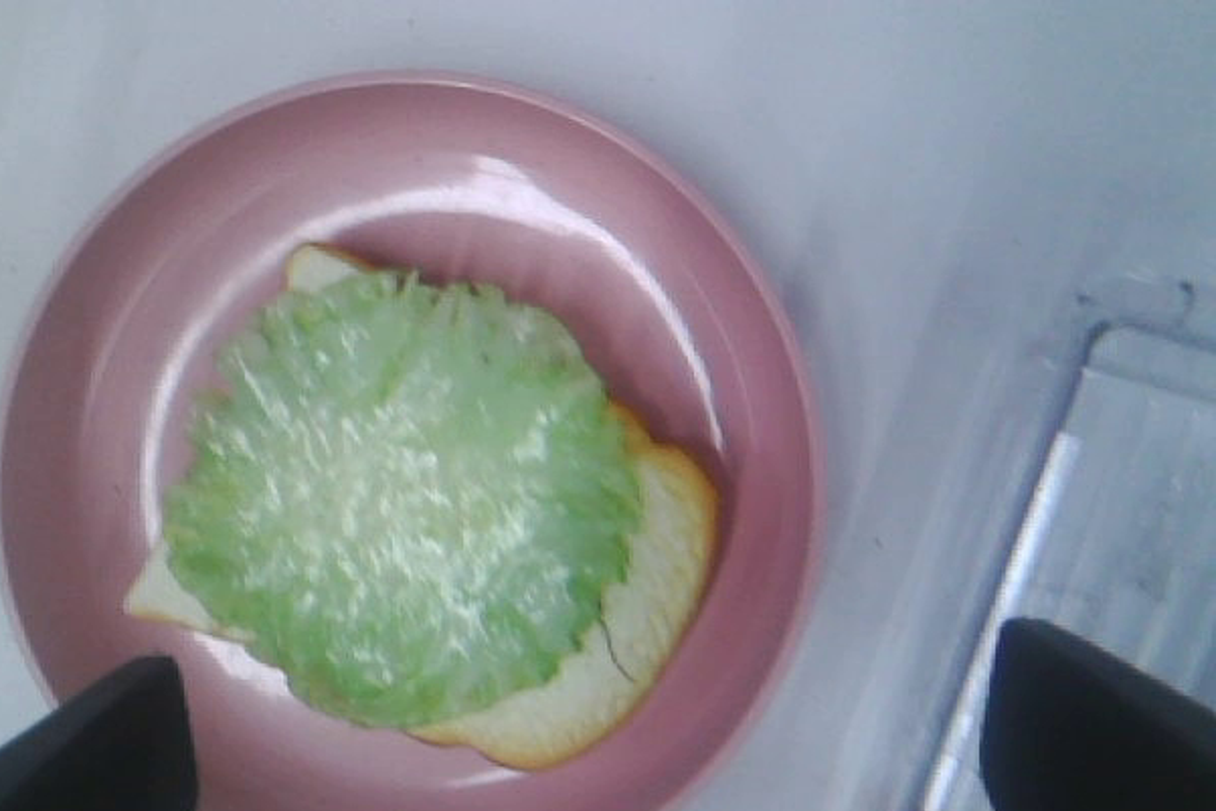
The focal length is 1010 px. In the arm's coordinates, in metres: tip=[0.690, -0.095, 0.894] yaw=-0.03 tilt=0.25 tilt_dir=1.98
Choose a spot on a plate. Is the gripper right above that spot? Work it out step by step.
Plate: pixel (450, 176)
Spot straight below the gripper: (614, 506)
Offset right in the image ≈ -0.045 m
Offset up in the image ≈ 0.082 m
Image right, in the arm's axes = (cos(yaw), sin(yaw)) = (cos(-0.03), sin(-0.03)) = (1.000, -0.030)
Image up, in the arm's axes = (-sin(yaw), cos(yaw)) = (0.030, 1.000)
Move = offset right × image right + offset up × image up = -0.045 × (1.000, -0.030) + 0.082 × (0.030, 1.000) = (-0.043, 0.083) m
New position = tip + move = (0.690, -0.095) + (-0.043, 0.083) = (0.647, -0.012) m
Length of the move = √((-0.043)² + 0.083²) = 0.093 m
Lined up (within 0.02 m)? 0.093 ≥ 0.02, so no
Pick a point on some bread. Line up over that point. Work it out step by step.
Bread: pixel (539, 727)
Spot straight below the gripper: (614, 506)
Offset right in the image ≈ -0.018 m
Offset up in the image ≈ -0.058 m
Image right, in the arm's axes = (cos(yaw), sin(yaw)) = (cos(-0.03), sin(-0.03)) = (1.000, -0.030)
Image up, in the arm's axes = (-sin(yaw), cos(yaw)) = (0.030, 1.000)
Move = offset right × image right + offset up × image up = -0.018 × (1.000, -0.030) + (-0.058) × (0.030, 1.000) = (-0.020, -0.057) m
New position = tip + move = (0.690, -0.095) + (-0.020, -0.057) = (0.670, -0.152) m
Length of the move = √((-0.020)² + (-0.057)²) = 0.060 m
Lined up before the move (within 0.02 m)? 0.060 ≥ 0.02, so no
